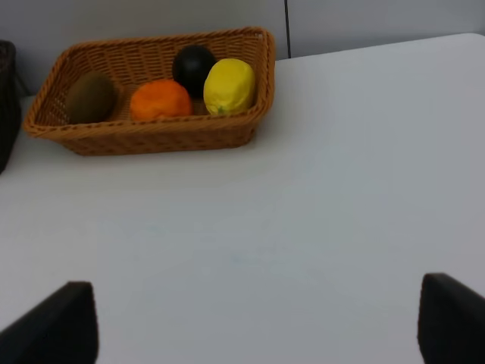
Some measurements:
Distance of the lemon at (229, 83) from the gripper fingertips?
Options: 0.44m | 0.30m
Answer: 0.44m
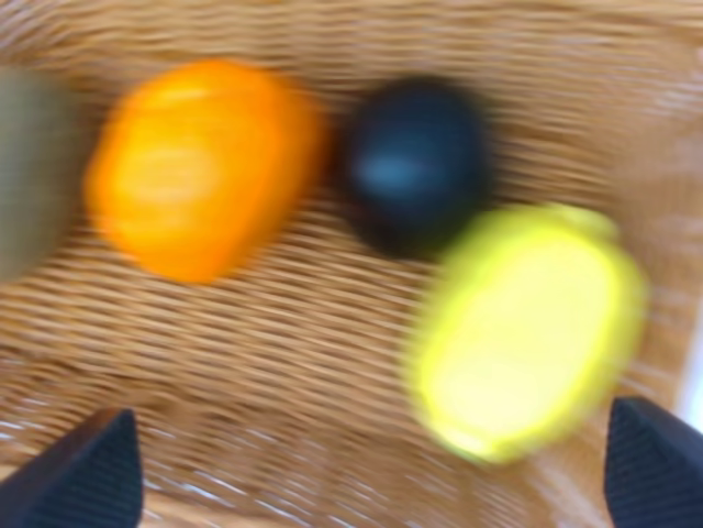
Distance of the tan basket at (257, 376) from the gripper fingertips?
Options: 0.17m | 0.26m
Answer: 0.17m
